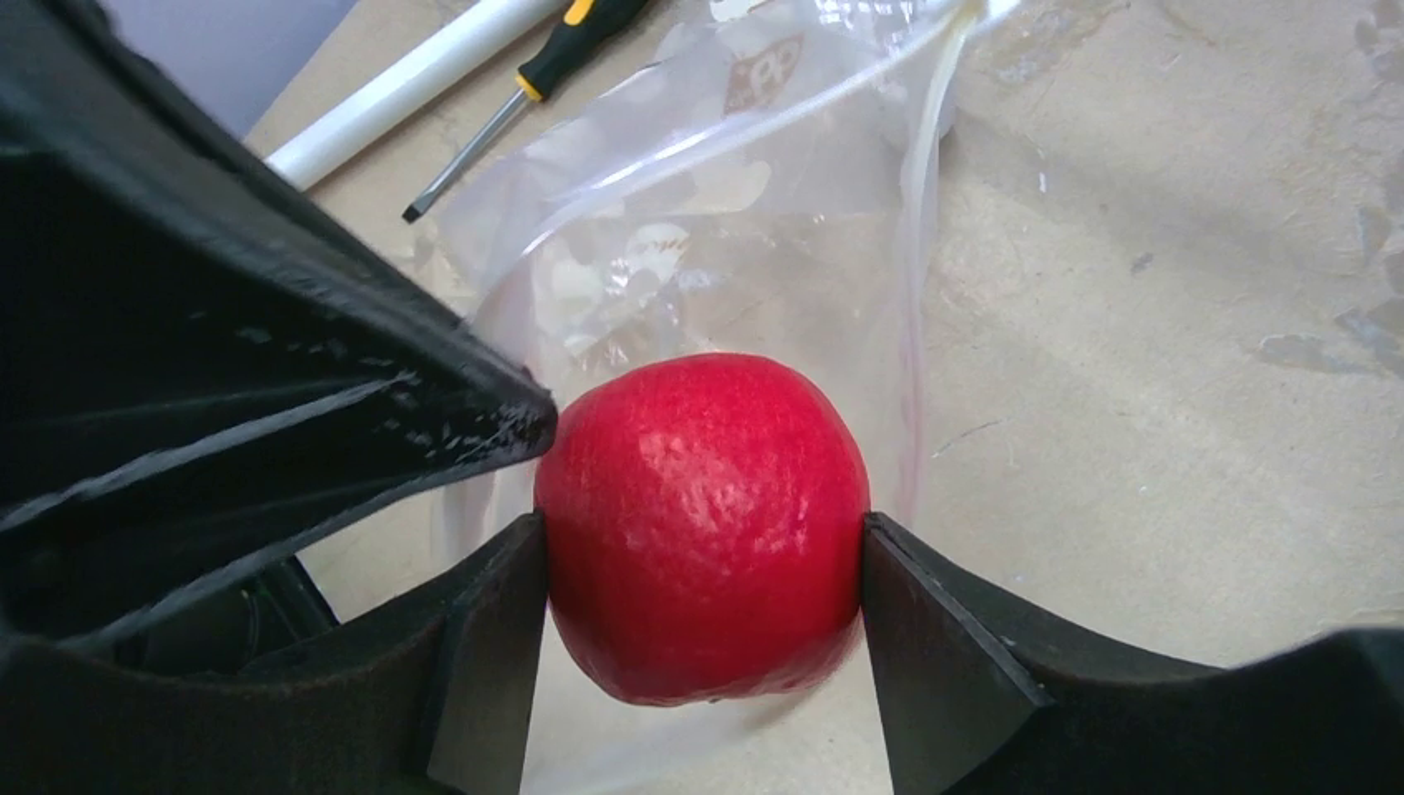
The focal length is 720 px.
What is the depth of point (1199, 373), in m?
0.28
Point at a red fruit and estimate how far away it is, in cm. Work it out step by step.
Pixel: (699, 476)
Edges: (685, 358), (727, 695)
Apparent span = √((727 − 685)² + (695 − 358)²) = 340 px
Physical span ≈ 6.4 cm
Depth = focal length × physical span ÷ apparent span = 720 × 6.4 ÷ 340 = 13.6 cm
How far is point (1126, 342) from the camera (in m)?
0.28
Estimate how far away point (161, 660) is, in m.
0.32
